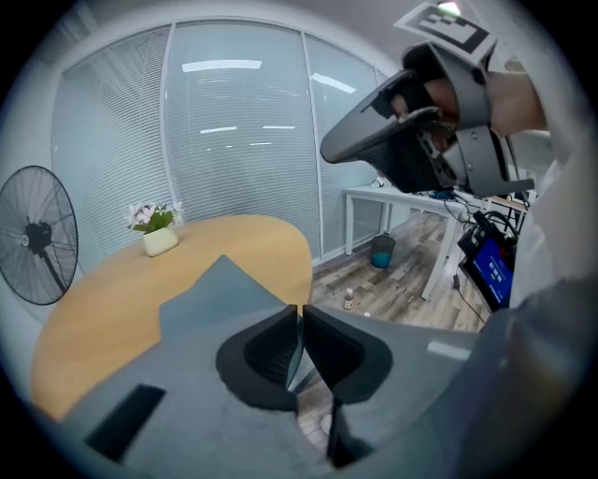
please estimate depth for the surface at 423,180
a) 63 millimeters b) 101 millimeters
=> b) 101 millimeters
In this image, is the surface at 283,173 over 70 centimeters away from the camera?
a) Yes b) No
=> a) Yes
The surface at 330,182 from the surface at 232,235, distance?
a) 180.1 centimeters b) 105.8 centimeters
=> b) 105.8 centimeters
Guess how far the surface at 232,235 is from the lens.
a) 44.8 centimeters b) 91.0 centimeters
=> a) 44.8 centimeters
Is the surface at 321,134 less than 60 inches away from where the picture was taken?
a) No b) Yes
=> b) Yes
